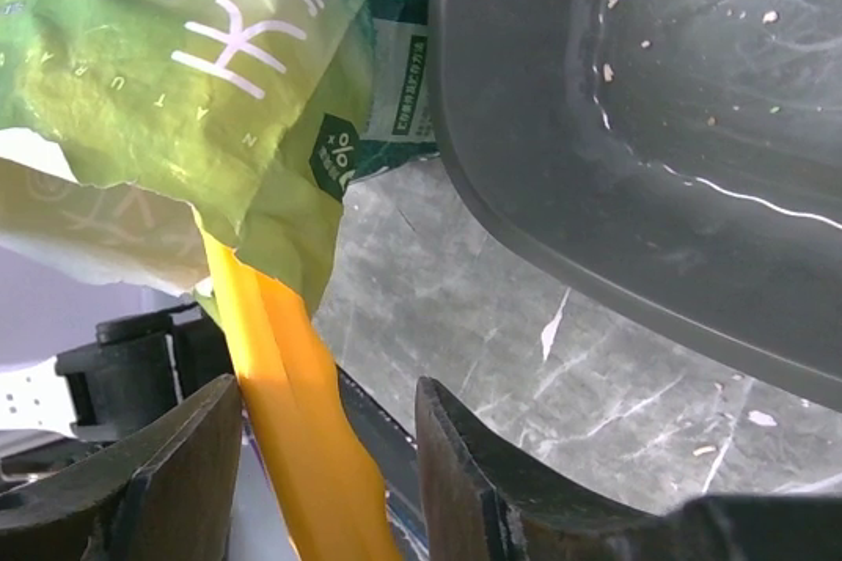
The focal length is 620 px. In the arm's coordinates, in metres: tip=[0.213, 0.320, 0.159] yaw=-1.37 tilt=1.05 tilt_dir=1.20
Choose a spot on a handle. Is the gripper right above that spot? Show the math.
Handle: pixel (300, 458)
Going straight down, the gripper lands at: (328, 389)
Offset right in the image ≈ 0.013 m (measured parallel to the ground, though from here the point appears left of the landing spot)
Offset up in the image ≈ -0.007 m
Image right, in the arm's axes = (cos(yaw), sin(yaw)) = (cos(-1.37), sin(-1.37)) = (0.199, -0.980)
Image up, in the arm's axes = (-sin(yaw), cos(yaw)) = (0.980, 0.199)
Move = offset right × image right + offset up × image up = 0.013 × (0.199, -0.980) + (-0.007) × (0.980, 0.199) = (-0.004, -0.014) m
Target = tip + move = (0.213, 0.320) + (-0.004, -0.014) = (0.209, 0.306) m
Distance to move = √((-0.004)² + (-0.014)²) = 0.015 m
Lined up (within 0.02 m)? 0.015 < 0.02, so yes
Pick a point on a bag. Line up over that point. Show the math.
Bag: pixel (151, 80)
Going straight down, the gripper lands at: (328, 389)
Offset right in the image ≈ -0.072 m
Offset up in the image ≈ 0.069 m
Image right, in the arm's axes = (cos(yaw), sin(yaw)) = (cos(-1.37), sin(-1.37)) = (0.199, -0.980)
Image up, in the arm's axes = (-sin(yaw), cos(yaw)) = (0.980, 0.199)
Move = offset right × image right + offset up × image up = -0.072 × (0.199, -0.980) + 0.069 × (0.980, 0.199) = (0.053, 0.084) m
Target = tip + move = (0.213, 0.320) + (0.053, 0.084) = (0.266, 0.404) m
Distance to move = √(0.053² + 0.084²) = 0.099 m
Lined up to begin with (within 0.02 m)? 0.099 ≥ 0.02, so no
